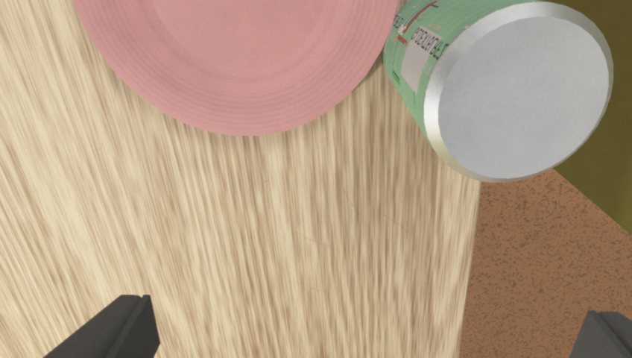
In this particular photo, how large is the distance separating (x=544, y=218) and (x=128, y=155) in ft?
4.786

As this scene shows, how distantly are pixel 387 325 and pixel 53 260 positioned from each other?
0.286m

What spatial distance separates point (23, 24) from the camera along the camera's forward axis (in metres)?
0.249

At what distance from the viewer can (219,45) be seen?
0.249 meters

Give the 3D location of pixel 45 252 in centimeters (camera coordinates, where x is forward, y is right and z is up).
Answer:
(32.8, -21.8, -5.9)

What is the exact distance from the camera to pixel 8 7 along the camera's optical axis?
0.245 metres

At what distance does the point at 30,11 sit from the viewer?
24.6cm

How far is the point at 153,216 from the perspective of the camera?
1.020 feet

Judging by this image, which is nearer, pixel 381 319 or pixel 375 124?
pixel 375 124

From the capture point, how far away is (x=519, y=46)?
0.439ft

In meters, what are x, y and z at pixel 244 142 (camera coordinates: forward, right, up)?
(0.282, -0.049, 0.025)

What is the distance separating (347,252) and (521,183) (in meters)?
1.214

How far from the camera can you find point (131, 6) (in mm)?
235

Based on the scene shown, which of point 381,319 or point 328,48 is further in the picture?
point 381,319

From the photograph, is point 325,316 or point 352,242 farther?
point 325,316

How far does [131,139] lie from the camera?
28.2cm

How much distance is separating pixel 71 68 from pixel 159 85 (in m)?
0.062

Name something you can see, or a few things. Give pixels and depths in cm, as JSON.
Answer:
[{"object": "can", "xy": [500, 82], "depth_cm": 13.9}]
